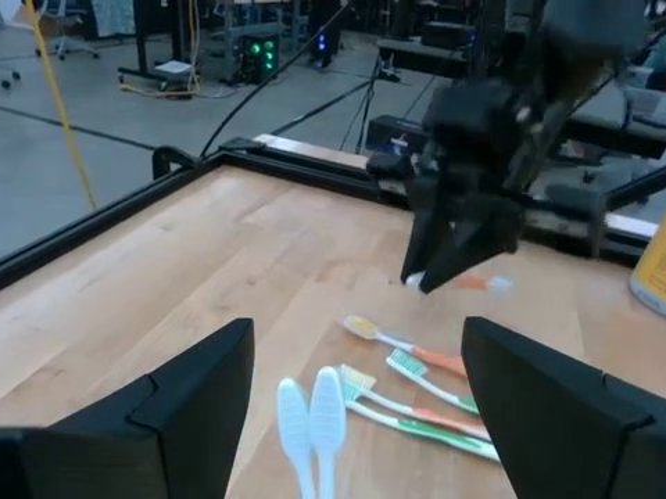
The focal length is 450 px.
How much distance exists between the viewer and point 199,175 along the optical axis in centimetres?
68.0

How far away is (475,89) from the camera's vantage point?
0.962ft

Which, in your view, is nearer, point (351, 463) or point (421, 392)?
point (351, 463)

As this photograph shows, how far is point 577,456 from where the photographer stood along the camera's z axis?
2.67 inches

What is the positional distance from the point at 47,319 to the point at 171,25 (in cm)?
488.7

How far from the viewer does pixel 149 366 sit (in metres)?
0.36

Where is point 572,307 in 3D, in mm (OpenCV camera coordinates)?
(262, 63, 501)

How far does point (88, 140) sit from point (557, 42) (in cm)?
334.4

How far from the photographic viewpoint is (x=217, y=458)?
79 millimetres

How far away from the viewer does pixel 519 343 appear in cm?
9.0

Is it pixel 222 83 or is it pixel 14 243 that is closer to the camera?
pixel 14 243

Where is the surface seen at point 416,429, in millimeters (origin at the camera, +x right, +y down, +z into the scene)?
(62, 135, 337)

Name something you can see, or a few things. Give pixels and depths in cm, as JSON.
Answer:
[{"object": "loose toothbrushes", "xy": [423, 413], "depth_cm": 34.8}]

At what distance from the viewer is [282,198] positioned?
65.5 centimetres

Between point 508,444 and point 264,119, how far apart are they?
12.631 feet

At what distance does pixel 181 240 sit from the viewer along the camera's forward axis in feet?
1.74

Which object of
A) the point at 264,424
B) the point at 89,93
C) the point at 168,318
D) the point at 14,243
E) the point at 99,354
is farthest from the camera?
the point at 89,93

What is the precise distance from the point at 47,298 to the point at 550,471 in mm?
461
